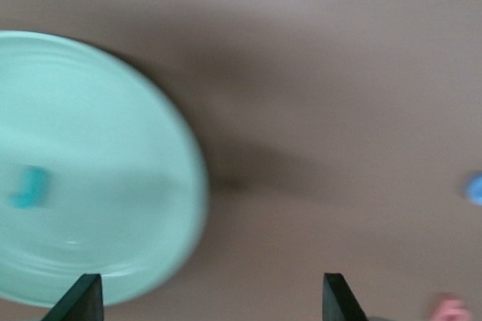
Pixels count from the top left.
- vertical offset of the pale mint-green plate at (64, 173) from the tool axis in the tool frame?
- 3.0 cm up
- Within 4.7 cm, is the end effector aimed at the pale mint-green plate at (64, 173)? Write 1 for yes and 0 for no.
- 0
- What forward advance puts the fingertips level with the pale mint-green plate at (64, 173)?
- 10.1 cm
